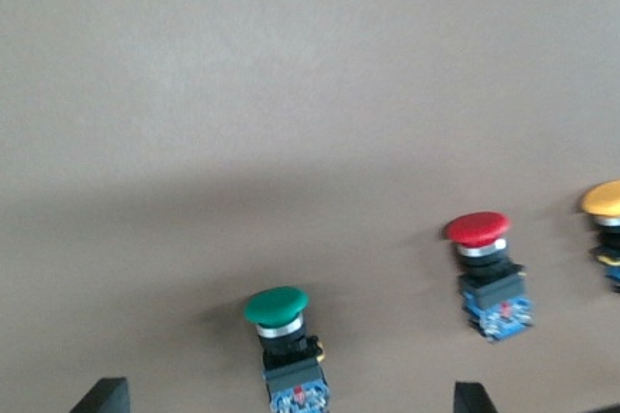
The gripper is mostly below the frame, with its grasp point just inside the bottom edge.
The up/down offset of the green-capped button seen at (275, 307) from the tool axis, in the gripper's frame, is 0.026 meters down.
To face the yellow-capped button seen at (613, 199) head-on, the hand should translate 0.198 meters to the right and 0.034 meters up.
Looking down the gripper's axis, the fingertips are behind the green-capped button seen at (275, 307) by 0.163 meters.
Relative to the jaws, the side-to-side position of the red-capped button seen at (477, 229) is 0.103 meters to the right.
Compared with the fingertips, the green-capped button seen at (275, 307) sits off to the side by 0.022 meters to the left.
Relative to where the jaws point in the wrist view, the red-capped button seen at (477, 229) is 0.017 meters up.
